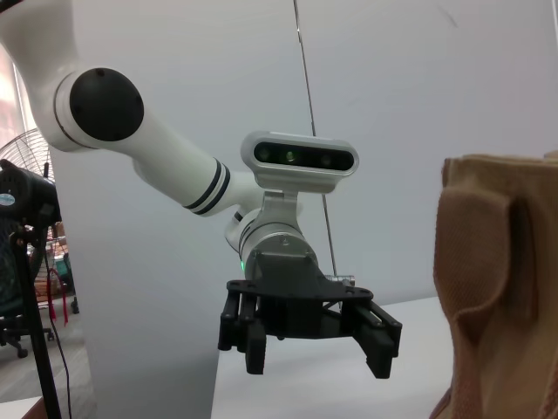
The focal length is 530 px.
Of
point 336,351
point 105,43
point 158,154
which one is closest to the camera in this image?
point 158,154

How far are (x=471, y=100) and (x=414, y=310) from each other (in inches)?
13.60

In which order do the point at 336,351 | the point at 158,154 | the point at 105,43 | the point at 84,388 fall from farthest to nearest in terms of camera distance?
1. the point at 84,388
2. the point at 105,43
3. the point at 336,351
4. the point at 158,154

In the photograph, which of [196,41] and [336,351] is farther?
[196,41]

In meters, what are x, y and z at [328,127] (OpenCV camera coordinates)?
(0.069, -0.133, 0.848)

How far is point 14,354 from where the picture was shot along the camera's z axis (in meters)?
3.100

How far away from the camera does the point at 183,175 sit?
488 millimetres

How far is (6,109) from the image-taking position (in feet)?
13.069

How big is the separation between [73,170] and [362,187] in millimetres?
454

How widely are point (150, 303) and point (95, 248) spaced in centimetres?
12.1

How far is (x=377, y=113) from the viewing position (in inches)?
33.38

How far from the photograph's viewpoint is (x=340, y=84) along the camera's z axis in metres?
0.845

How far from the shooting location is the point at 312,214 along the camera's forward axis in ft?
2.803

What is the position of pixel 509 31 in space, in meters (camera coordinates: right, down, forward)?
(0.357, -0.284, 0.848)

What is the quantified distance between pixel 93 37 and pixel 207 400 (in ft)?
1.943

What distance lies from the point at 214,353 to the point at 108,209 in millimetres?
280

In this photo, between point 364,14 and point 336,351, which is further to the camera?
point 364,14

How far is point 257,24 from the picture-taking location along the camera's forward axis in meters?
0.835

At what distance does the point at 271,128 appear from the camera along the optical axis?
84.4 cm

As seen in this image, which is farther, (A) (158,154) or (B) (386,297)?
(B) (386,297)

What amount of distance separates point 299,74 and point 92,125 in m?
0.489

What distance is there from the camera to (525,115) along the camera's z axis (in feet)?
2.798

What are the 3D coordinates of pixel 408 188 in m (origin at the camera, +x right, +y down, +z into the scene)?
(0.199, -0.037, 0.854)
